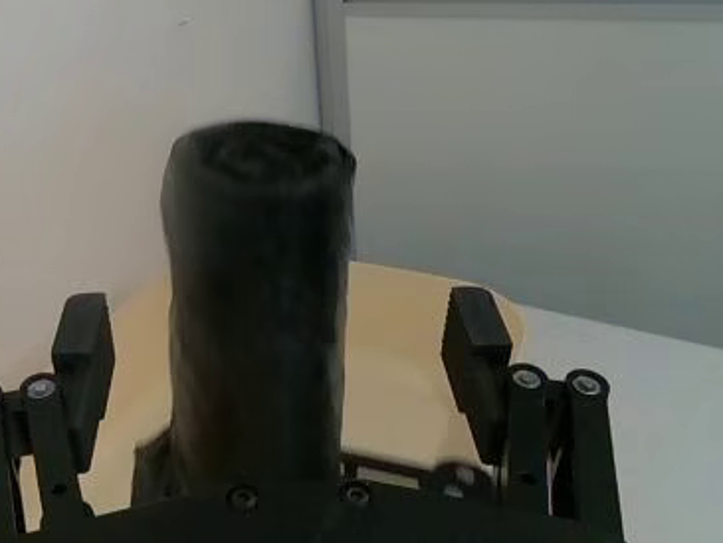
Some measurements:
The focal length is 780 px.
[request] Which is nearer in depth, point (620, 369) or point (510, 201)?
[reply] Point (620, 369)
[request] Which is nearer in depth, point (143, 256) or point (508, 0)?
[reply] Point (143, 256)
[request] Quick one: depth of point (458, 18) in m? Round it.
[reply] 0.66 meters
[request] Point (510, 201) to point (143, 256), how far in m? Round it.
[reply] 0.34 meters
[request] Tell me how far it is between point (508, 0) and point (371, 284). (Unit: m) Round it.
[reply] 0.26 meters
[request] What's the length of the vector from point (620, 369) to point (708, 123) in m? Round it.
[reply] 0.21 meters
